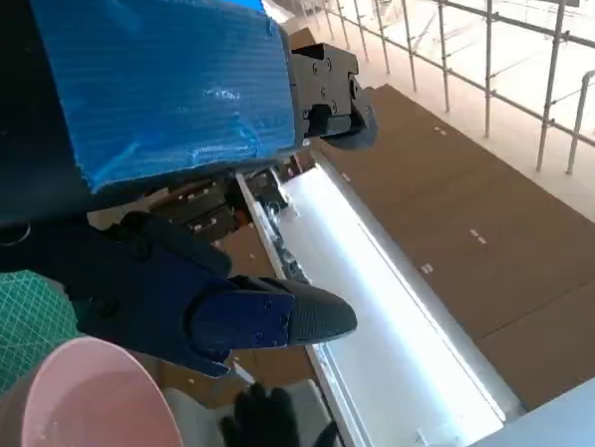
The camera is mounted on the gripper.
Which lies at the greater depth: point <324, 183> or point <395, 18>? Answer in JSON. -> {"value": "point <395, 18>"}
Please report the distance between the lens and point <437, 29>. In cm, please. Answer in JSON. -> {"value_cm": 319}
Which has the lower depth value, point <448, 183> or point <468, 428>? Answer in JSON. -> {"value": "point <468, 428>"}
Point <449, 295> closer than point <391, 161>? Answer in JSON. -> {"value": true}
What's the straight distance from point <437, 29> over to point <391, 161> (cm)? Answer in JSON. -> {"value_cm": 146}
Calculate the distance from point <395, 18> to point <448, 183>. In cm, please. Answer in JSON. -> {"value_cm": 217}
